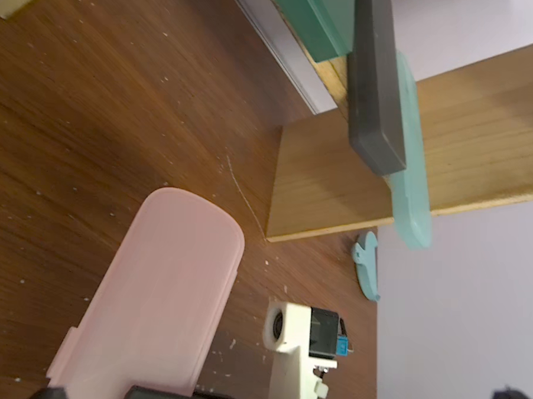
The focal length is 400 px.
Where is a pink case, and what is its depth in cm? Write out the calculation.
Location: (139, 340)
Edges: (79, 325), (198, 374)
Size in pixels = √((198 − 79)² + (374 − 325)²) = 129 px
Real size ≈ 7.8 cm
Depth = focal length × real size / size in pixels = 400 × 7.8 / 129 = 24.2 cm
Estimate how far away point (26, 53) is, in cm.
32.1
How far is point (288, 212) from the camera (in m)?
0.57
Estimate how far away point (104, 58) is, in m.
0.39
